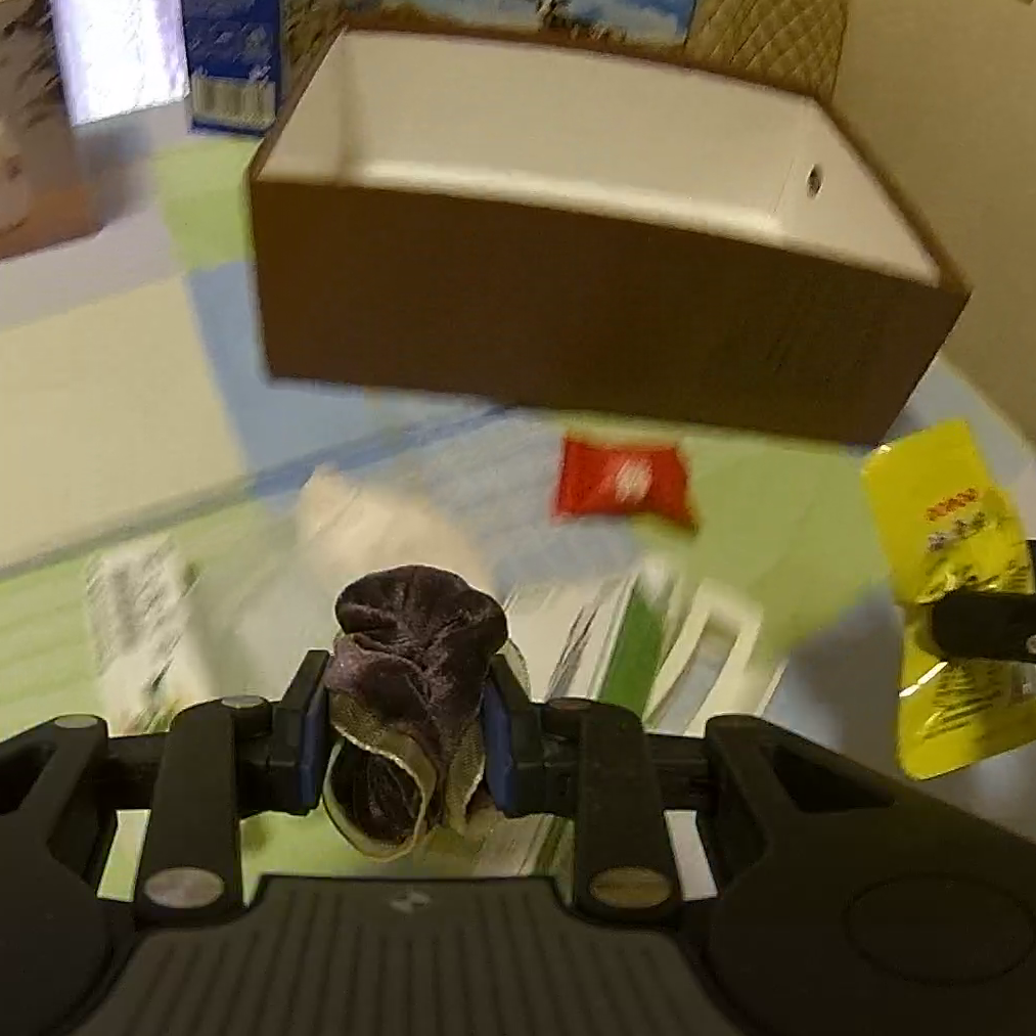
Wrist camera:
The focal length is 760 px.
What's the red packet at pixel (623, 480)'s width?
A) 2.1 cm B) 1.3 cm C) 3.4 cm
C) 3.4 cm
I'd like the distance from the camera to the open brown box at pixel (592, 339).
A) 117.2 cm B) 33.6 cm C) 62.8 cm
B) 33.6 cm
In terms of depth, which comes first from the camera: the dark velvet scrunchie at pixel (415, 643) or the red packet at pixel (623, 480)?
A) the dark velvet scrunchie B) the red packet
A) the dark velvet scrunchie
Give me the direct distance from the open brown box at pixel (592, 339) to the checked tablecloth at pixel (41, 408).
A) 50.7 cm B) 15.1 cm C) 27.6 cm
C) 27.6 cm
